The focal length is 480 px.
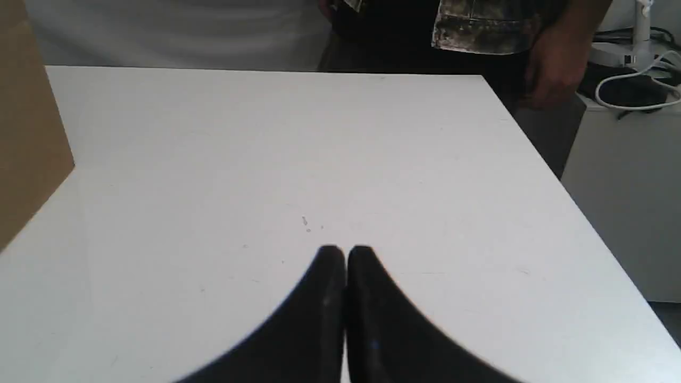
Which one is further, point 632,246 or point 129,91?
point 632,246

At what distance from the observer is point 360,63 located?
0.870 meters

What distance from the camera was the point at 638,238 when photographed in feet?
3.798

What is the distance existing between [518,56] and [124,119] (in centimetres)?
58.0

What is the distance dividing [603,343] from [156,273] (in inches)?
12.16

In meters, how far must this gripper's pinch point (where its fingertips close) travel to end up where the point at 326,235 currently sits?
0.275

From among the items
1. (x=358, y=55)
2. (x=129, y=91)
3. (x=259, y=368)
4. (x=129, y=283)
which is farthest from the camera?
(x=358, y=55)

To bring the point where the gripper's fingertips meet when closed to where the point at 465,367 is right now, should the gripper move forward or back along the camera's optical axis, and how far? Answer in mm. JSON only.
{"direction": "back", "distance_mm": 56}

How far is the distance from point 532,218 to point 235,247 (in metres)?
0.254

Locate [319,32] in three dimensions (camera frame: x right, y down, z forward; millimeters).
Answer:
(-64, -329, 1217)

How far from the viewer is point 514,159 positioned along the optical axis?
506mm

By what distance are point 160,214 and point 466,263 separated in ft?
0.836

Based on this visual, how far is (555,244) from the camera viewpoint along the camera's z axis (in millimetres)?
398

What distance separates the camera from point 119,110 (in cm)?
56.4

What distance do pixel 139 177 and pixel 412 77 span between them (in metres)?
0.391

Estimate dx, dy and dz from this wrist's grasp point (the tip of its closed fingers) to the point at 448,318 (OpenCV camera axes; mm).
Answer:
(70, 75, 208)

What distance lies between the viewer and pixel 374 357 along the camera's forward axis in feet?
0.224

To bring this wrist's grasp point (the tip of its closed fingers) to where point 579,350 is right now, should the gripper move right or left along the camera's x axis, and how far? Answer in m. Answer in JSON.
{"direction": "right", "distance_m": 0.149}

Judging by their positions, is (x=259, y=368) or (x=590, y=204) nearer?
(x=259, y=368)

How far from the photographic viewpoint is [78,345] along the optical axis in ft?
0.990

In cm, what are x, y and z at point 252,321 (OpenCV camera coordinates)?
(-6.1, 10.4, 32.1)

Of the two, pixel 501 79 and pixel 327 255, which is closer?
pixel 327 255

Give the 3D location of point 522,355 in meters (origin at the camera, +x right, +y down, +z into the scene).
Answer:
(0.112, 0.121, 0.307)

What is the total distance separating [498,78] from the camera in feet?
2.592

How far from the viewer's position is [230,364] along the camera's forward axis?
0.065m

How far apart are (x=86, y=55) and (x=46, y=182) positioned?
2.767 feet

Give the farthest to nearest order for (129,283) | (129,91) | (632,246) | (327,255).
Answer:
(632,246) → (129,91) → (129,283) → (327,255)
